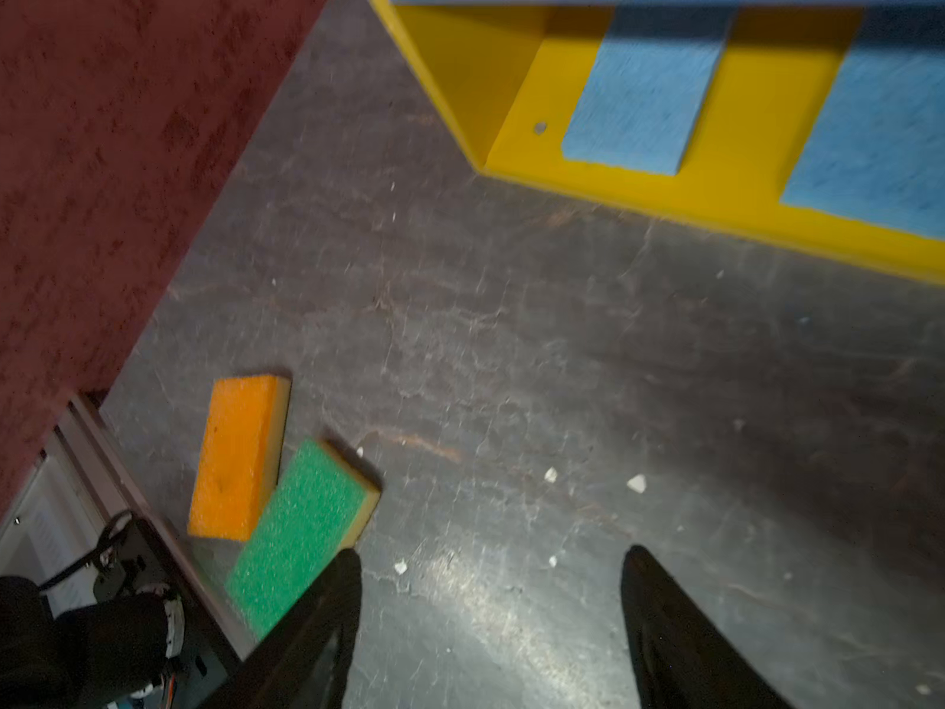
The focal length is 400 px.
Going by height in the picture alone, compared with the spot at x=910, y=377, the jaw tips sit lower.
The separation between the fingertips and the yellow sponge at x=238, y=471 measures 295 millimeters.
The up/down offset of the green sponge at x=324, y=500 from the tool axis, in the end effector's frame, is 126 millimeters down.
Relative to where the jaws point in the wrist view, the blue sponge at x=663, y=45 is 131 millimeters up.
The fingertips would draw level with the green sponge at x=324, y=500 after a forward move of 140 millimeters.
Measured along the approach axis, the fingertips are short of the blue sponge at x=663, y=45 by 236 millimeters.
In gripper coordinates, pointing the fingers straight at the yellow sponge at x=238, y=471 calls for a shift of 191 millimeters left and 137 millimeters down.
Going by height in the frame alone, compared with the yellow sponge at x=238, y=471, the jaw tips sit lower.
